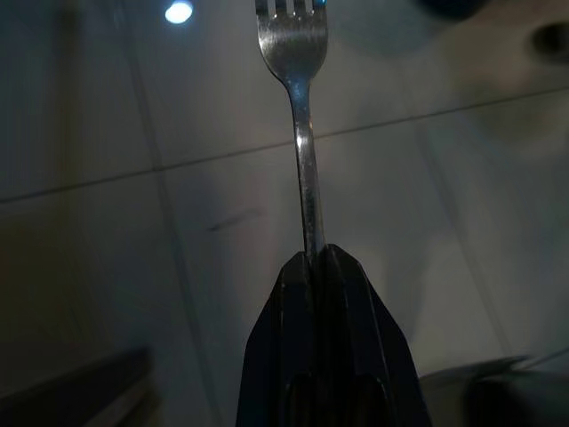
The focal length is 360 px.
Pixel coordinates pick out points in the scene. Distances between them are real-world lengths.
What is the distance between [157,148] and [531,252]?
86.3 centimetres

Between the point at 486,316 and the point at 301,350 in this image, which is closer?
the point at 301,350

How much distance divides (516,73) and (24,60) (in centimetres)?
118.1

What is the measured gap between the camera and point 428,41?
0.888 meters

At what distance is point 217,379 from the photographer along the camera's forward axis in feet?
2.045

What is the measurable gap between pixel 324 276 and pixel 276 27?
0.273ft

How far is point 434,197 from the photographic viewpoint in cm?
81.2

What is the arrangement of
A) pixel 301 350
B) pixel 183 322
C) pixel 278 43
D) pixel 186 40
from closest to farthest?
pixel 301 350, pixel 278 43, pixel 183 322, pixel 186 40

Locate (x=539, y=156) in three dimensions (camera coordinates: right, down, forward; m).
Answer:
(0.615, -0.143, 0.884)

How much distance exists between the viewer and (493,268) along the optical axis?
798 mm

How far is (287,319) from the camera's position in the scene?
0.076m

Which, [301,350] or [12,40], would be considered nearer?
[301,350]

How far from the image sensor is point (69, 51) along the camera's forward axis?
0.834m

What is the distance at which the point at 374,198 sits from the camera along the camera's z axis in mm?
789

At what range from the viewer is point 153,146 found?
76.3 centimetres

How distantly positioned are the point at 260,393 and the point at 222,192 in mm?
681

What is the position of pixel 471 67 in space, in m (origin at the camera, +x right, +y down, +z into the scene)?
(0.451, -0.362, 0.887)
